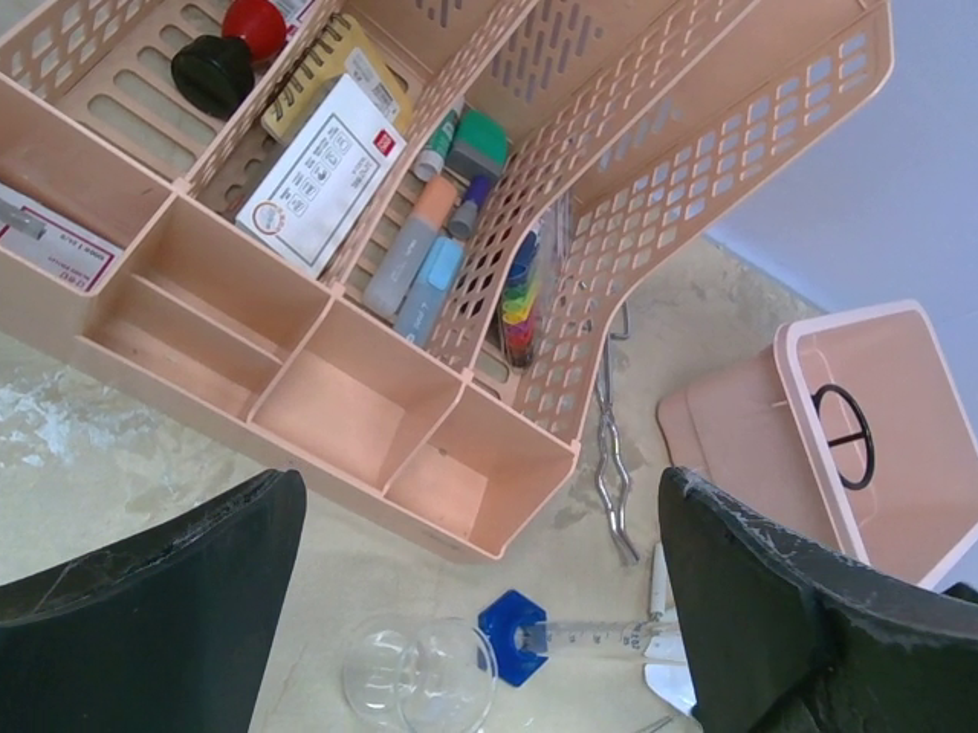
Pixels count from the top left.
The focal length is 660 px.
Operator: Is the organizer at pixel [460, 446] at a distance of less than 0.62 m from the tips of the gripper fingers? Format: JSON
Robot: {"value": true}
